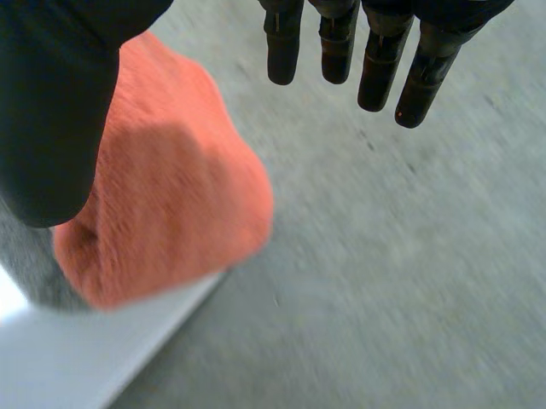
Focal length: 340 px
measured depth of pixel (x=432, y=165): 52.5 cm
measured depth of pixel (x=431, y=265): 55.8 cm
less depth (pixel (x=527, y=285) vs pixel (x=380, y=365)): Pixel (x=527, y=285)
